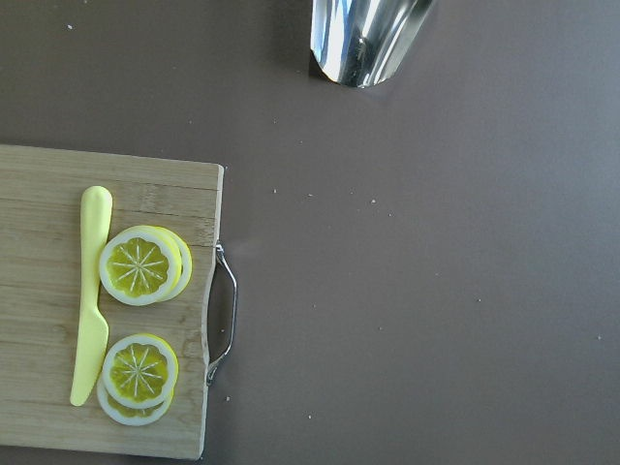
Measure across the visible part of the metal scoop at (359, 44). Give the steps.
True span ≈ 7.7 cm
Edges: (310, 44), (411, 44)
Apparent span = 411 - 310 = 101 px
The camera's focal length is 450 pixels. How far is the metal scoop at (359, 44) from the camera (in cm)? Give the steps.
Depth = focal length * true span / apparent span = 450 * 7.7 / 101 = 34.3 cm
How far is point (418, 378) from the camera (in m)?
0.377
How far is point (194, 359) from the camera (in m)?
0.356
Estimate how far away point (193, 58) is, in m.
0.356
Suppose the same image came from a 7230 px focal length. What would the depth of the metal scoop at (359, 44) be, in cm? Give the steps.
Depth = focal length * true span / apparent span = 7230 * 7.7 / 101 = 551.2 cm
